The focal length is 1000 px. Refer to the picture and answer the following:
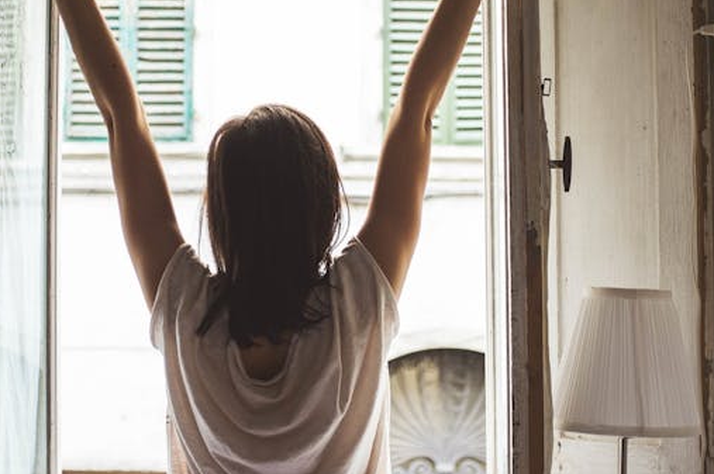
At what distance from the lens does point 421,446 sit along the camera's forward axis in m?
5.65

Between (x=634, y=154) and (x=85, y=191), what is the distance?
339 centimetres

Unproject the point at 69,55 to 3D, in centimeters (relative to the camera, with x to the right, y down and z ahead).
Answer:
(-131, -83, 451)

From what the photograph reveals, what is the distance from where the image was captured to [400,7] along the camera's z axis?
4.47m

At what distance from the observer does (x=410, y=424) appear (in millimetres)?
5671

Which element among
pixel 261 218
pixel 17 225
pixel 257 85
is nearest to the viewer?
pixel 261 218

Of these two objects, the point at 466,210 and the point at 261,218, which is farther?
the point at 466,210

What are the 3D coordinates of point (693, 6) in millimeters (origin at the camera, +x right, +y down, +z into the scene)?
(767, -527, 2308)

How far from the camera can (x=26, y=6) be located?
7.52 ft

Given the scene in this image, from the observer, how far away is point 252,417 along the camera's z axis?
1177 mm

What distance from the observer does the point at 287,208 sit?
118cm

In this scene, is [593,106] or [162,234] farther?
[593,106]

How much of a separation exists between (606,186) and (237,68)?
2835mm

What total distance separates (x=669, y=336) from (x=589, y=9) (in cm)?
89

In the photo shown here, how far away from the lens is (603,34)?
95.2 inches

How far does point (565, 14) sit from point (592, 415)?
1.03 metres

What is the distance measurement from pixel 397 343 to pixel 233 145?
14.5 ft

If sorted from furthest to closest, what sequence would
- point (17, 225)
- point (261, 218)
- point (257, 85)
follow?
point (257, 85)
point (17, 225)
point (261, 218)

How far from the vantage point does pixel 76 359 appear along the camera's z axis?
5.41 m

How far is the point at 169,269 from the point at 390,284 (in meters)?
0.27

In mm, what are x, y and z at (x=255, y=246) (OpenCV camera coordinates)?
(-120, 12, 1182)

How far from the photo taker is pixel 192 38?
4.52 m

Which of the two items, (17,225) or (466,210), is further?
(466,210)
